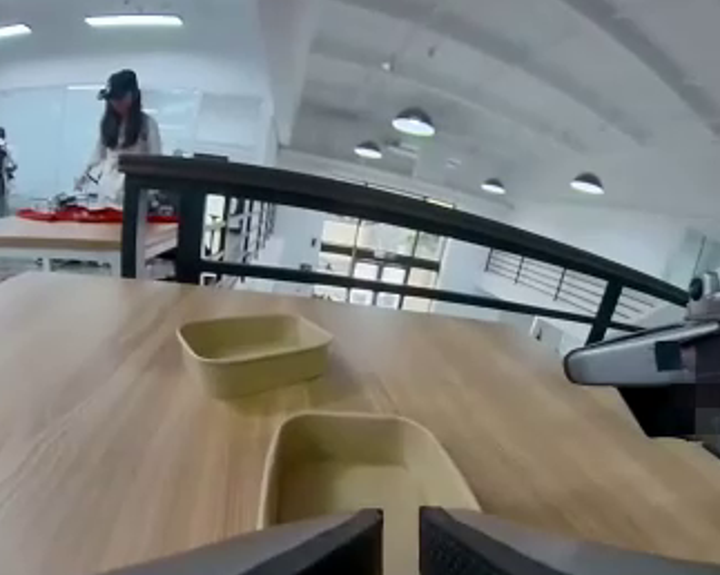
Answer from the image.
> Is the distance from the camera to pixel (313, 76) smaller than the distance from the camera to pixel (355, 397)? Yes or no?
no
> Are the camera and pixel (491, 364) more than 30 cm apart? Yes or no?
yes
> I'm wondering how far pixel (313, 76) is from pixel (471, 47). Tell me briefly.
~246 cm
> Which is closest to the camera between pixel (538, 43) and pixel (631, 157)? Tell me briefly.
Should be pixel (538, 43).
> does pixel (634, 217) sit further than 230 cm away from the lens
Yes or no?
yes
